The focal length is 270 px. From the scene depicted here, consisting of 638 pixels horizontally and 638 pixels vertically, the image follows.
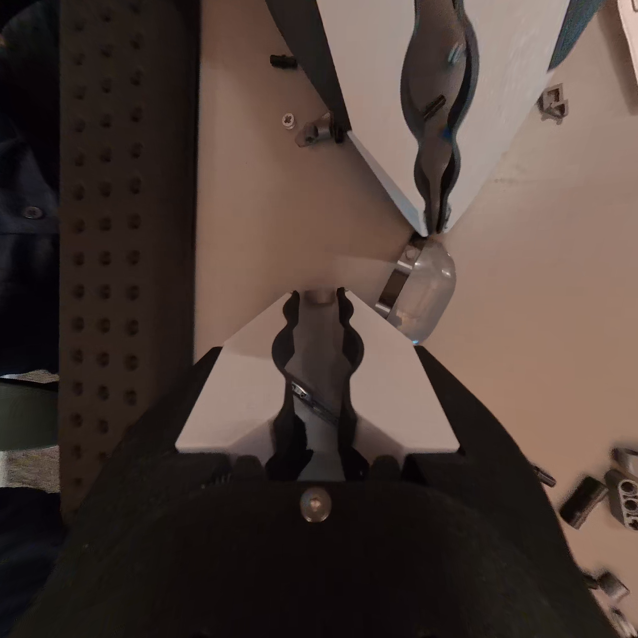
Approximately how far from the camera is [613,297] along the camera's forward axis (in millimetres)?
124

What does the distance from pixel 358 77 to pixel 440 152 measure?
0.08m

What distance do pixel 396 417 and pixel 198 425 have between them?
0.05m

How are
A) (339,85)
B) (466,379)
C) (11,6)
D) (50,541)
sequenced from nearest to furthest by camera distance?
(339,85), (466,379), (50,541), (11,6)

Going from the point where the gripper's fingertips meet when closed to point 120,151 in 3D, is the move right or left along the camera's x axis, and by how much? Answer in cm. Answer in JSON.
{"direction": "left", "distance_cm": 12.4}

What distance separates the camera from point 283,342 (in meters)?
0.10

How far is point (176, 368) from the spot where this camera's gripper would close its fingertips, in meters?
0.10

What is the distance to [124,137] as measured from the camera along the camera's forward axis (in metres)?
0.17

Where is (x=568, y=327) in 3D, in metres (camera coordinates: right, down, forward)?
(0.120, 0.004, 0.129)

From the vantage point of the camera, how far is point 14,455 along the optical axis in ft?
4.25

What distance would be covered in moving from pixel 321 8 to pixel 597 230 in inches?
5.78

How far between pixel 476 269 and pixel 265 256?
119 millimetres

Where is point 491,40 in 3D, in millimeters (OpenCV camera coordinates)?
(48, -77, 74)

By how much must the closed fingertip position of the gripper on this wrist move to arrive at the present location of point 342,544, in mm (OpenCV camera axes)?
(3, 52, -108)

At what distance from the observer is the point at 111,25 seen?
0.17 meters

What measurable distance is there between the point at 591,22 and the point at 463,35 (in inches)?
2.16

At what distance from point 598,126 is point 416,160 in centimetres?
9.7

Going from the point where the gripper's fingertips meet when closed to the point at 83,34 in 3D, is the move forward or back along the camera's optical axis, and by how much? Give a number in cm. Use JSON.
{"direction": "forward", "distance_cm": 2.0}

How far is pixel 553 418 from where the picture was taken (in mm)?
131

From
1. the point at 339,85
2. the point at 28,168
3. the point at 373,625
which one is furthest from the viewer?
the point at 28,168

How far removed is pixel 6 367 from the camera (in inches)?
12.28

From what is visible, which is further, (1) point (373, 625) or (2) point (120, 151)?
(2) point (120, 151)

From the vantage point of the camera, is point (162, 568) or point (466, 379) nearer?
point (162, 568)

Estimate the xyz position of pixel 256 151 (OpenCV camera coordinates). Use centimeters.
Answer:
(-3.9, -10.5, 16.8)

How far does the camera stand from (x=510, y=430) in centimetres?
13.6

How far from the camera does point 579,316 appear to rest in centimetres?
12.8
